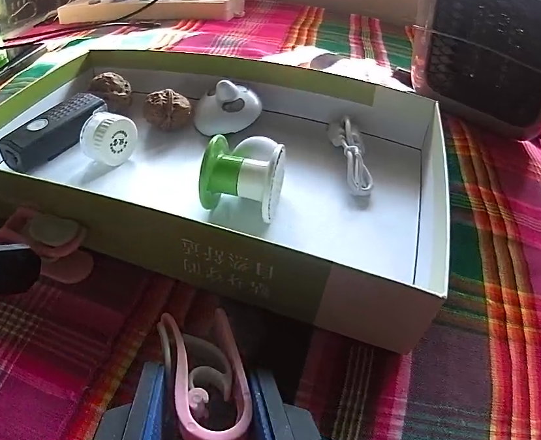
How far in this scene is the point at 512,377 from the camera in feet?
0.430

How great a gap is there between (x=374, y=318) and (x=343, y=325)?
0.013m

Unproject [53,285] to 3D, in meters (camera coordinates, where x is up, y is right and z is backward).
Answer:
(-0.026, -0.089, -0.147)

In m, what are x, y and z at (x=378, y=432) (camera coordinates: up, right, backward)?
(-0.067, 0.038, -0.115)

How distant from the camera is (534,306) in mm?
159

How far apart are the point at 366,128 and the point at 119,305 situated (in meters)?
0.176

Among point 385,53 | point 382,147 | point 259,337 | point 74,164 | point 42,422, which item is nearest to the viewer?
point 42,422

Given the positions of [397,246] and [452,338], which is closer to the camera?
[452,338]

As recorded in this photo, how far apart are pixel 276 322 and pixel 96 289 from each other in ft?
0.238

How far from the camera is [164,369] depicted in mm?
107

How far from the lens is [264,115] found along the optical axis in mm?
249

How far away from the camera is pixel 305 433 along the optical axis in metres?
0.082

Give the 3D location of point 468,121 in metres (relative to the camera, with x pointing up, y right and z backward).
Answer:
(0.080, 0.156, -0.281)

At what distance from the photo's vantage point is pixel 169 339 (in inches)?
4.70

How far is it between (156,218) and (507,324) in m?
0.151

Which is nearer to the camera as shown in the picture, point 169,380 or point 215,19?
point 169,380

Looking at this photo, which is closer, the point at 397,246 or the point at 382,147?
the point at 397,246

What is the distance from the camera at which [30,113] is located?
0.220m

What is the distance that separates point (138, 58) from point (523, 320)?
27.4 cm

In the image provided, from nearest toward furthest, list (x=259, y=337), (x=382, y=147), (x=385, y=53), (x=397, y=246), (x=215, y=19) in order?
(x=259, y=337)
(x=397, y=246)
(x=382, y=147)
(x=385, y=53)
(x=215, y=19)

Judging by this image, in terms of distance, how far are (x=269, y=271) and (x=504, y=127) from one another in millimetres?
243

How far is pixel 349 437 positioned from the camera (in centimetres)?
11.4

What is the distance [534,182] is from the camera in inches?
9.39
